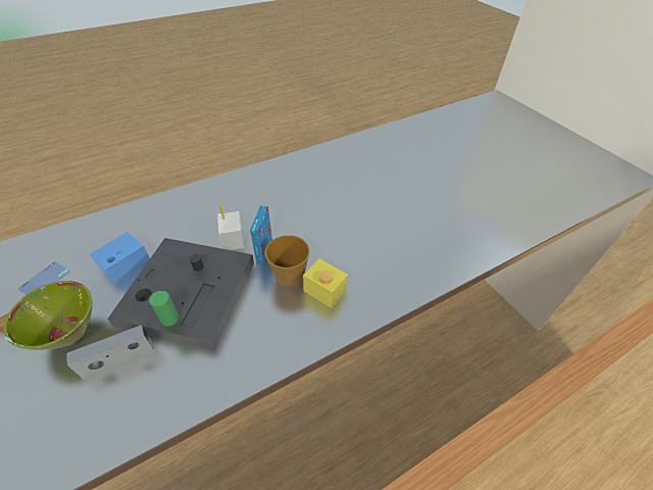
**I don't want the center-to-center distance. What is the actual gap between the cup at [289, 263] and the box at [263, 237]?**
2.0 cm

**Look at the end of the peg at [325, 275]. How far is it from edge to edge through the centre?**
2.7 cm

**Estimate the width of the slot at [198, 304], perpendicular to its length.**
2.6 cm

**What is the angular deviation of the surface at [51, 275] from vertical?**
90°

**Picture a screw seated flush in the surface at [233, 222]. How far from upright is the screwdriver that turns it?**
0°

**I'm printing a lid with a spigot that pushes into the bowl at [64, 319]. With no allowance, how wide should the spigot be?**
13.0 cm

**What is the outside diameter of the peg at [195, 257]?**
2.3 cm

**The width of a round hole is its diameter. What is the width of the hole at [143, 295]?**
3.1 cm

